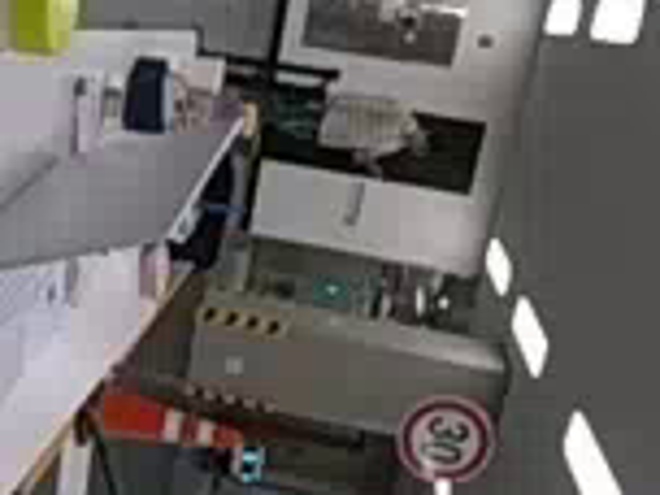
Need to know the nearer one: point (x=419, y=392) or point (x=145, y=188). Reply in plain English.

Point (x=145, y=188), by the look of it.

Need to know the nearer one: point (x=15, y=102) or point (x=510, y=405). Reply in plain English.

Point (x=15, y=102), by the look of it.

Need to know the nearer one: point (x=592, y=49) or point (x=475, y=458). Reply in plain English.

Point (x=475, y=458), by the look of it.

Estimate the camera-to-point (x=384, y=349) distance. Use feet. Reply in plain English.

Roughly 27.6 feet from the viewpoint.

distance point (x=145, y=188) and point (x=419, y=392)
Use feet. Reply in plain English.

About 25.4 feet, straight-line.

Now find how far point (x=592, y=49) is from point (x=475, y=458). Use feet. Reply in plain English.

It's about 14.0 feet.

